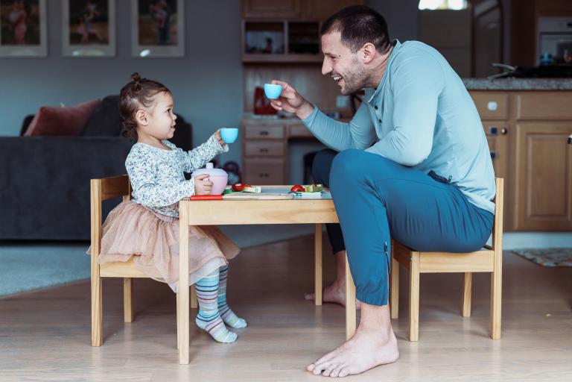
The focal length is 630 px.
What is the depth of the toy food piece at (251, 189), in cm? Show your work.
Endpoints: (242, 190), (261, 191)
Real size: about 5.8 cm
Size in pixels = sqrt((261 - 242)^2 + (191 - 190)^2) = 19 px
Distance from the camera = focal length * real size / size in pixels = 630 * 5.8 / 19 = 192.3 cm
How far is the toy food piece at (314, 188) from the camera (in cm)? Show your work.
Endpoints: (303, 188), (322, 188)
Real size: about 6.0 cm
Size in pixels = 322 - 303 = 19 px
Distance from the camera = focal length * real size / size in pixels = 630 * 6.0 / 19 = 198.9 cm
